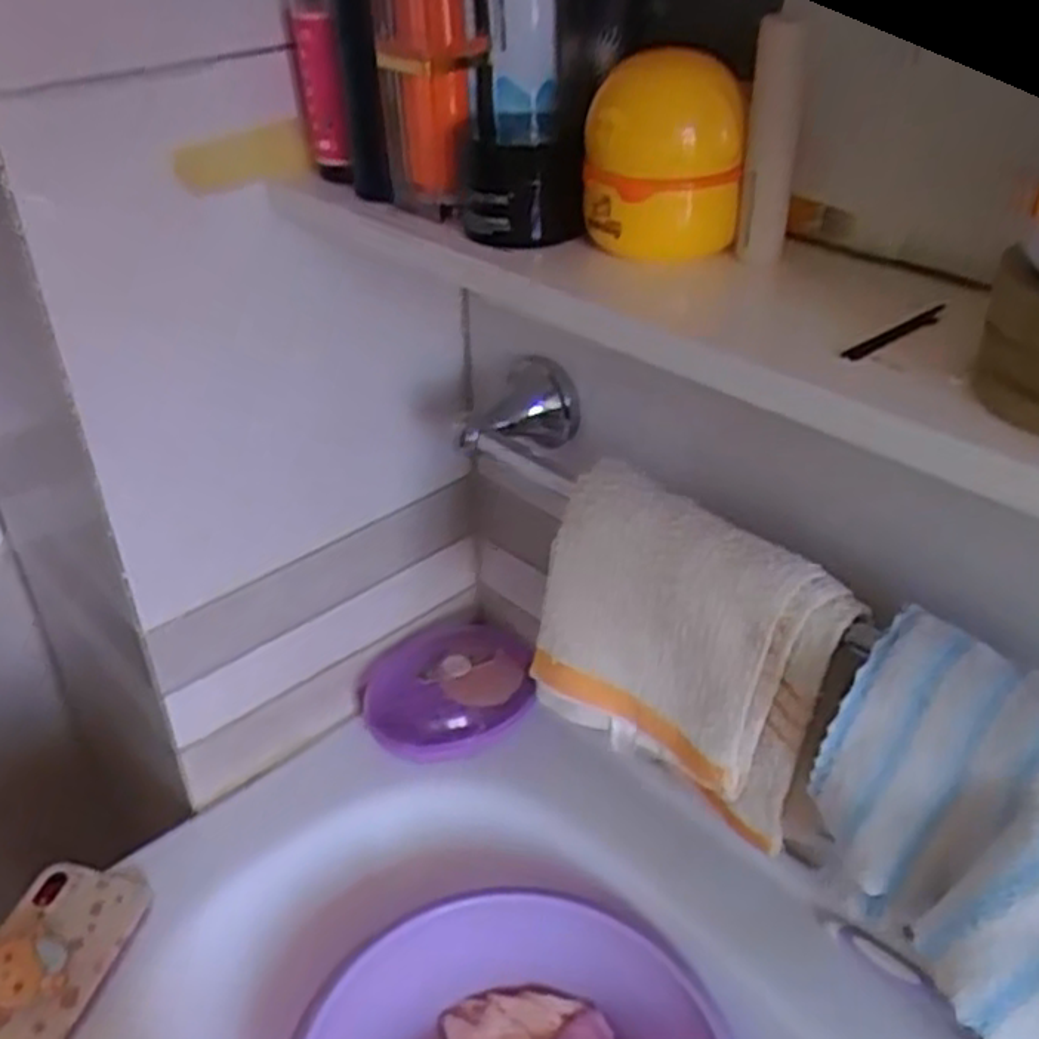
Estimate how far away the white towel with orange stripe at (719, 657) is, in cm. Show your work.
Opposite edges: (547, 567), (815, 705)
True span ≈ 15.3 cm
Span in pixels = √((815 - 547)² + (705 - 567)²) = 301 px
Focal length ≈ 1030 px
Distance from the camera = focal length · true span / span in pixels = 1030 · 15.3 / 301 = 52.4 cm
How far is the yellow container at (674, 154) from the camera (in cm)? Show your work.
Opposite edges: (665, 46), (664, 262)
True span ≈ 9.0 cm
Span in pixels = √((665 - 664)² + (262 - 46)²) = 216 px
Distance from the camera = focal length · true span / span in pixels = 1030 · 9.0 / 216 = 42.9 cm
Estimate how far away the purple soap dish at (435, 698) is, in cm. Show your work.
Opposite edges: (358, 689), (534, 689)
True span ≈ 12.8 cm
Span in pixels = 534 - 358 = 176 px
Distance from the camera = focal length · true span / span in pixels = 1030 · 12.8 / 176 = 74.9 cm
